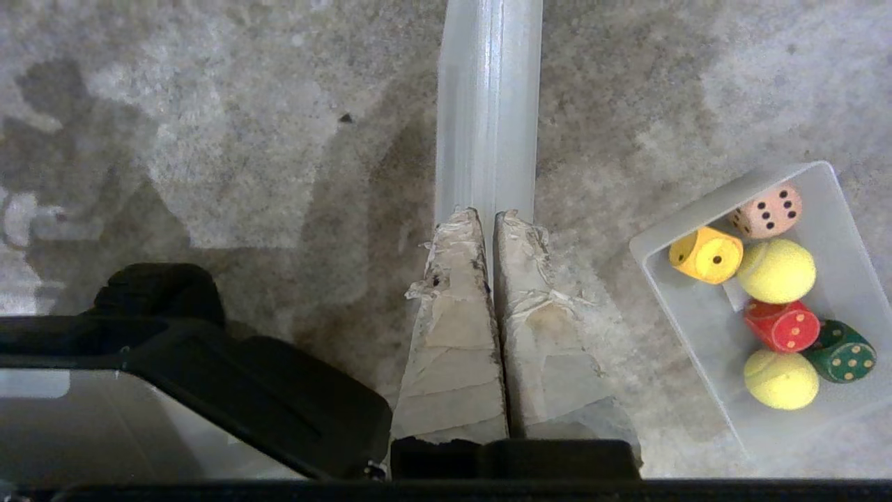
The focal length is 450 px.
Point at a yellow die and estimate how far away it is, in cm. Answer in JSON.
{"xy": [707, 252], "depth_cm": 42.7}
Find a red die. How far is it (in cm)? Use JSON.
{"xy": [785, 325], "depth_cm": 45.4}
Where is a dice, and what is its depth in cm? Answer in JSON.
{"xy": [763, 218], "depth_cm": 41.7}
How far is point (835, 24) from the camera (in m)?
0.413
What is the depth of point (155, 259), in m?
0.516
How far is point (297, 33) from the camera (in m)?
0.445
